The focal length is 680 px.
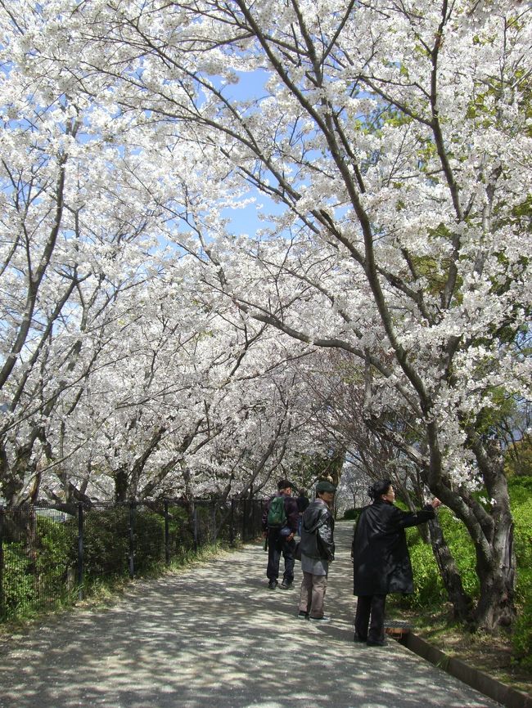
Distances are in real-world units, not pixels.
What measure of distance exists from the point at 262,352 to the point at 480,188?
10347mm

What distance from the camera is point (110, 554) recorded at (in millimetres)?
10039

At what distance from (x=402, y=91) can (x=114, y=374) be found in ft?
28.5

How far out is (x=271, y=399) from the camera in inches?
715

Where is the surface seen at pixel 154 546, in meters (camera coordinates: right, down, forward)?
(-1.98, 3.41, 12.00)

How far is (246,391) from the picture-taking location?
16875 millimetres

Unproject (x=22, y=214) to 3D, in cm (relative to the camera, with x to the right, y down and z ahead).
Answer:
(-290, -166, 809)

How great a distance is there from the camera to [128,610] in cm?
830

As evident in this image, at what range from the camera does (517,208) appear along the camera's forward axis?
29.3 feet

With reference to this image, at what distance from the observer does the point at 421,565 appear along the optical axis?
28.8 ft

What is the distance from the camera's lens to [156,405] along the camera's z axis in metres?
11.0

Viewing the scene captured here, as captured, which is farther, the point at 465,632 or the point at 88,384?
the point at 88,384

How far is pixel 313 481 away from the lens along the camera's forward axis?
31.0 metres

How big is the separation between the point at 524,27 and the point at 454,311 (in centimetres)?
328

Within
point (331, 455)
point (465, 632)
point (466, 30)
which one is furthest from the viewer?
point (331, 455)

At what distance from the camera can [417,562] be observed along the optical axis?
9.01 m

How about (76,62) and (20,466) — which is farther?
(20,466)

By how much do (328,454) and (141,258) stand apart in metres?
18.1

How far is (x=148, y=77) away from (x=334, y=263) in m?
4.42

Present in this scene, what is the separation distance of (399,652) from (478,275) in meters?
3.69

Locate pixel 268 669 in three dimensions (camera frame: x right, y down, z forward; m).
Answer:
(0.02, 2.56, 5.50)

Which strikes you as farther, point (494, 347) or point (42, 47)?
point (494, 347)

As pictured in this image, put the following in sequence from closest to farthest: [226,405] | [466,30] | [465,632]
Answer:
[466,30], [465,632], [226,405]
